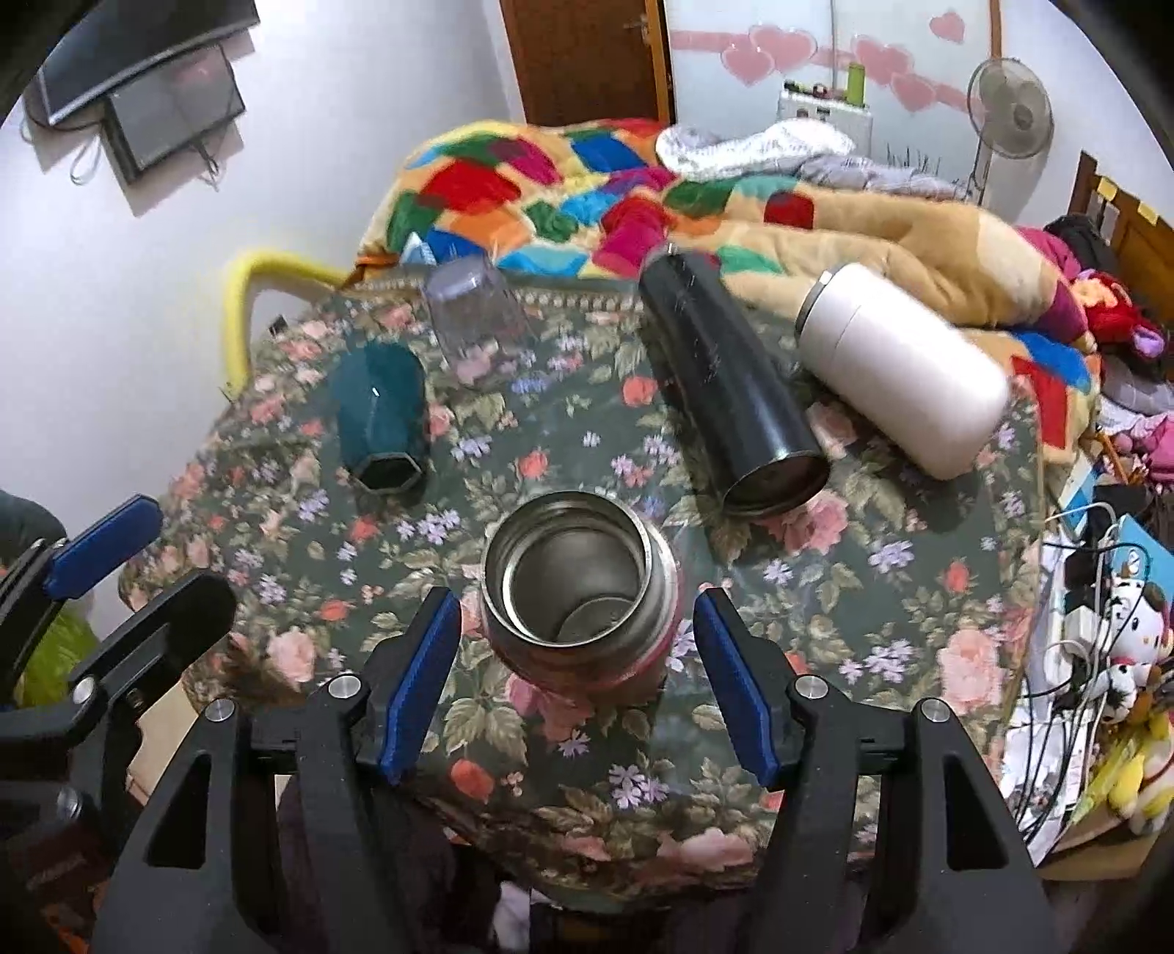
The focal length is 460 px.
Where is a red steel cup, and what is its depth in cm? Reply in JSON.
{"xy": [584, 591], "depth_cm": 12.4}
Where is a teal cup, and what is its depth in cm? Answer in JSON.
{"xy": [380, 423], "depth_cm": 25.7}
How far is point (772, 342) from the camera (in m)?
0.30
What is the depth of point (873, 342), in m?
0.20
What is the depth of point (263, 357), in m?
0.51
